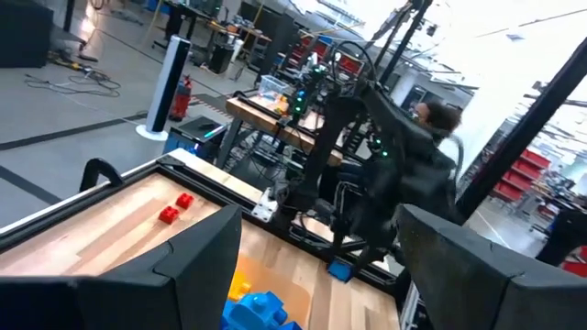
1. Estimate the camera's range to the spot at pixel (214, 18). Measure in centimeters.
roughly 488 cm
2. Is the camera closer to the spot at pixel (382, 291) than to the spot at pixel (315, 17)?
yes
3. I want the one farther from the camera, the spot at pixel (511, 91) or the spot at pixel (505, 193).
the spot at pixel (505, 193)
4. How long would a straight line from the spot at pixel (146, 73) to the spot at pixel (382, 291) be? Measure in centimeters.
roughly 471 cm
